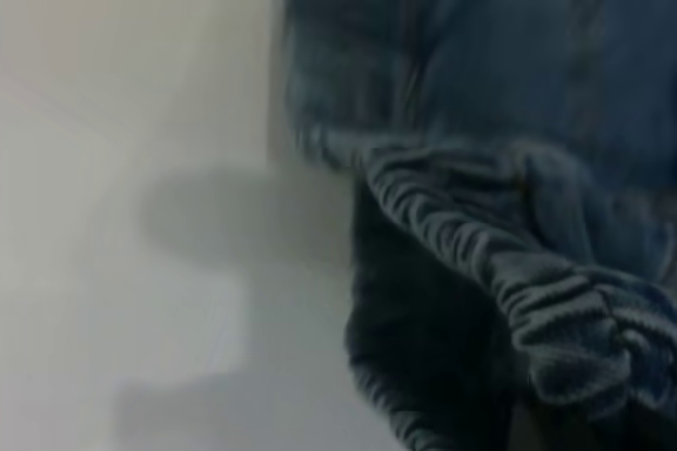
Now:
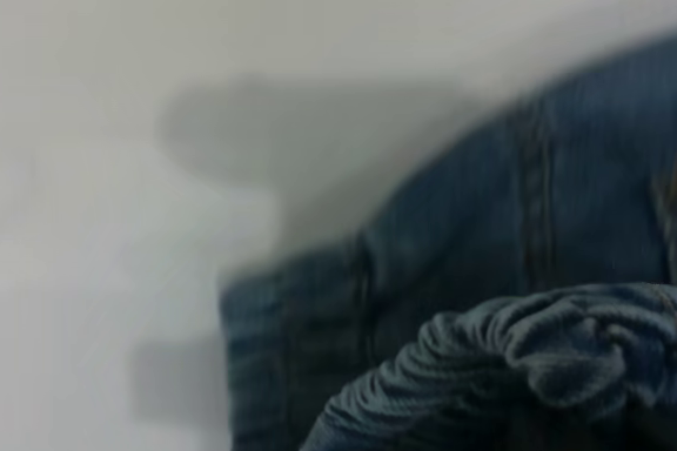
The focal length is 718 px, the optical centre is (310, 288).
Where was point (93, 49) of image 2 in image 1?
out of view
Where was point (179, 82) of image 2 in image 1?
out of view
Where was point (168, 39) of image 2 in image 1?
out of view
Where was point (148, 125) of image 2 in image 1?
out of view
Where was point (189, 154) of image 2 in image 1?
out of view
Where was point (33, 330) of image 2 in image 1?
out of view
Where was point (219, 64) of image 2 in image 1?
out of view
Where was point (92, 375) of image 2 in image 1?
out of view
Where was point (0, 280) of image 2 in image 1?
out of view
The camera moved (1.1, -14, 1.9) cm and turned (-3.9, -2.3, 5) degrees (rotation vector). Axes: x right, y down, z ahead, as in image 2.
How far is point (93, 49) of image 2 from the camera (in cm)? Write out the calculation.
Same point in image 1: out of view, so can't triangulate
Estimated depth ≈ 20.9 cm
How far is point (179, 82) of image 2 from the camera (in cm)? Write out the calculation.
Same point in image 1: out of view, so can't triangulate
Estimated depth ≈ 21.1 cm
